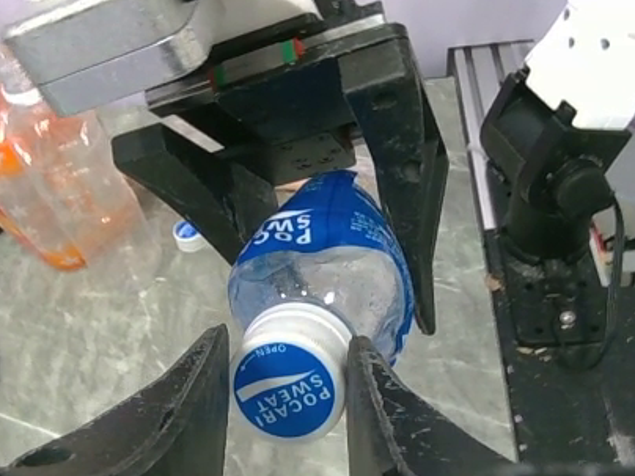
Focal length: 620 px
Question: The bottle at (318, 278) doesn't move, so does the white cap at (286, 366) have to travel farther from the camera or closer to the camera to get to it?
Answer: farther

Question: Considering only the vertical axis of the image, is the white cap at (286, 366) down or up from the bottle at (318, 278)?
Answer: down

